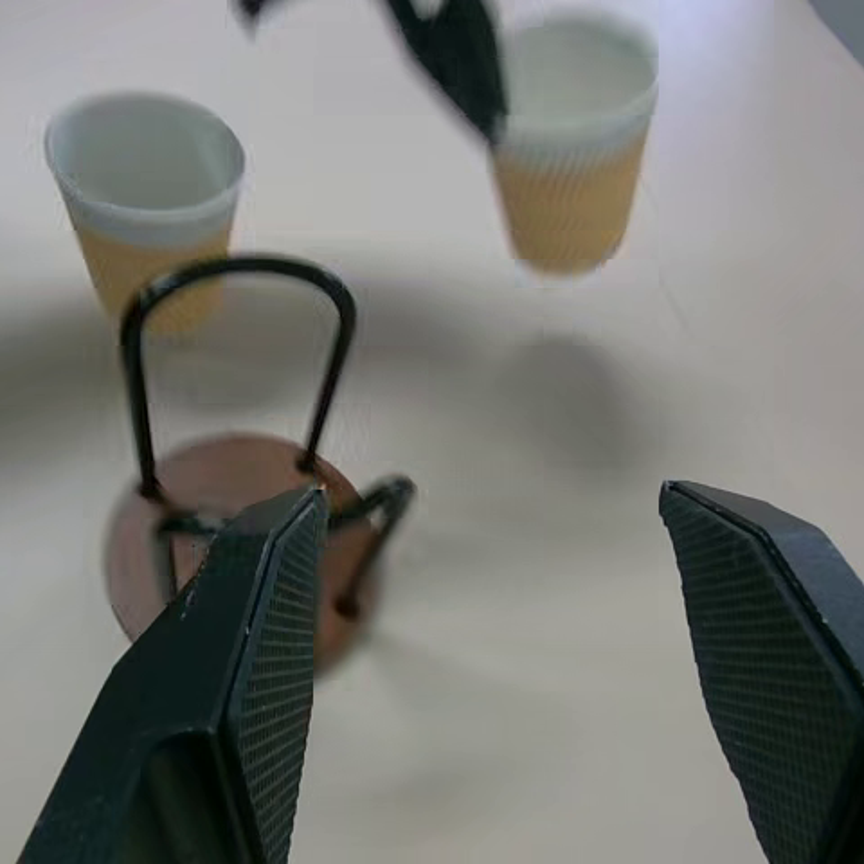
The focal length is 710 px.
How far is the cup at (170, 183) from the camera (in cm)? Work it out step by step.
Actual size ~ 7.2 cm
Opposite edges: (71, 220), (243, 156)
Apparent size = sqrt((243 - 71)**2 + (220 - 156)**2) = 184 px
Distance from the camera = focal length * actual size / apparent size = 710 * 7.2 / 184 = 27.8 cm
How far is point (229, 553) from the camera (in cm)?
7.8
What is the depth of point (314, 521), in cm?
9.3
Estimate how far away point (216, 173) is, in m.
0.301
